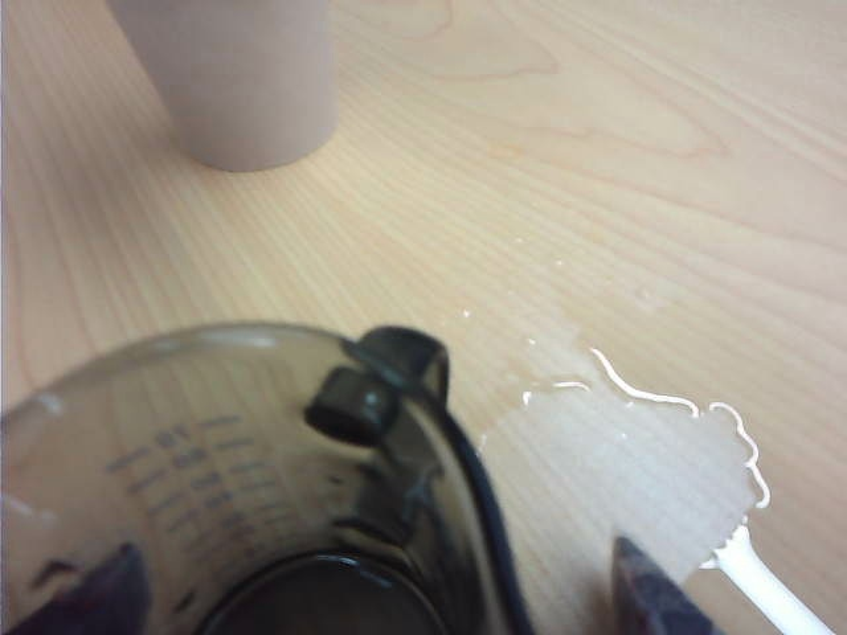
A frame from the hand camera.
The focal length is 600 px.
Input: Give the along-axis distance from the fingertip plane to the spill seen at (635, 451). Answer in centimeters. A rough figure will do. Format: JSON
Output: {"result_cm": 3}
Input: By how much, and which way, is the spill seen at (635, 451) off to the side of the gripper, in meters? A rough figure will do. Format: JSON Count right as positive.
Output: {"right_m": 0.05}
